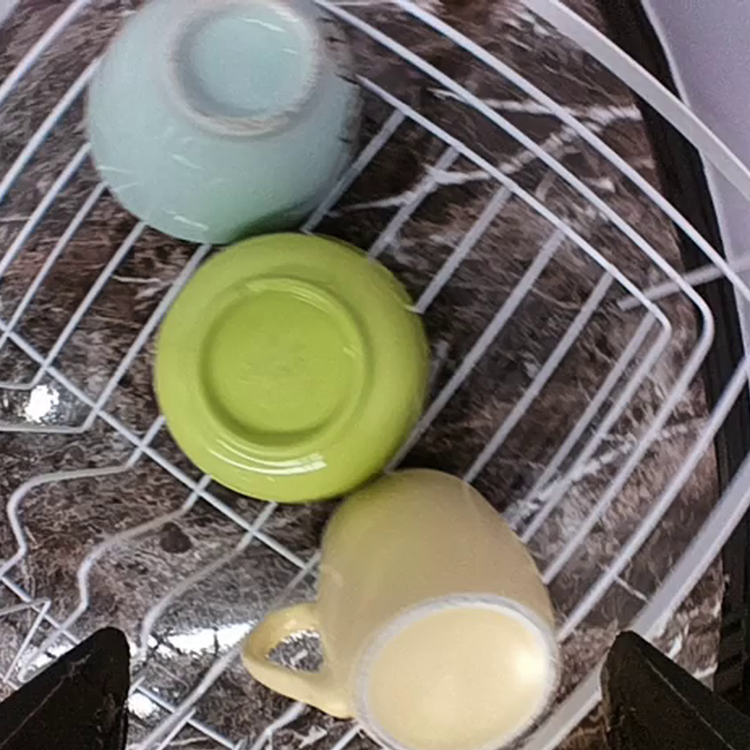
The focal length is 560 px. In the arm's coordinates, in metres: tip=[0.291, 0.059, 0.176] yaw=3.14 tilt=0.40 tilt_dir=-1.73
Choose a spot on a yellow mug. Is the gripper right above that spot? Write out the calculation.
Yellow mug: pixel (430, 616)
Going straight down, the gripper lands at: (350, 529)
Gap right in the picture ≈ 0.018 m
Gap up in the picture ≈ -0.006 m
Picture right, in the arm's axes = (cos(yaw), sin(yaw)) = (cos(3.14), sin(3.14)) = (-1.000, 0.002)
Picture up, in the arm's axes = (-sin(yaw), cos(yaw)) = (-0.002, -1.000)
Move = gap right × picture right + gap up × picture up = 0.018 × (-1.000, 0.002) + (-0.006) × (-0.002, -1.000) = (-0.018, 0.006) m
Target = tip + move = (0.291, 0.059) + (-0.018, 0.006) = (0.273, 0.065) m
Length of the move = √((-0.018)² + 0.006²) = 0.019 m
Lined up (within 0.02 m)? 0.019 < 0.02, so yes
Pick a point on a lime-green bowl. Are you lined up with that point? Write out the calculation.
Lime-green bowl: pixel (292, 365)
Going straight down, the gripper lands at: (350, 529)
Gap right in the picture ≈ -0.018 m
Gap up in the picture ≈ 0.057 m
Picture right, in the arm's axes = (cos(yaw), sin(yaw)) = (cos(3.14), sin(3.14)) = (-1.000, 0.002)
Picture up, in the arm's axes = (-sin(yaw), cos(yaw)) = (-0.002, -1.000)
Move = gap right × picture right + gap up × picture up = -0.018 × (-1.000, 0.002) + 0.057 × (-0.002, -1.000) = (0.018, -0.057) m
Target = tip + move = (0.291, 0.059) + (0.018, -0.057) = (0.309, 0.002) m
Length of the move = √(0.018² + (-0.057)²) = 0.060 m
Lined up (within 0.02 m)? 0.060 ≥ 0.02, so no
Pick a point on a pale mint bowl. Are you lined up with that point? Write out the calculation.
Pale mint bowl: pixel (224, 101)
Going straight down, the gripper lands at: (350, 529)
Gap right in the picture ≈ -0.039 m
Gap up in the picture ≈ 0.142 m
Picture right, in the arm's axes = (cos(yaw), sin(yaw)) = (cos(3.14), sin(3.14)) = (-1.000, 0.002)
Picture up, in the arm's axes = (-sin(yaw), cos(yaw)) = (-0.002, -1.000)
Move = gap right × picture right + gap up × picture up = -0.039 × (-1.000, 0.002) + 0.142 × (-0.002, -1.000) = (0.039, -0.142) m
Target = tip + move = (0.291, 0.059) + (0.039, -0.142) = (0.330, -0.083) m
Length of the move = √(0.039² + (-0.142)²) = 0.147 m
Lined up (within 0.02 m)? 0.147 ≥ 0.02, so no
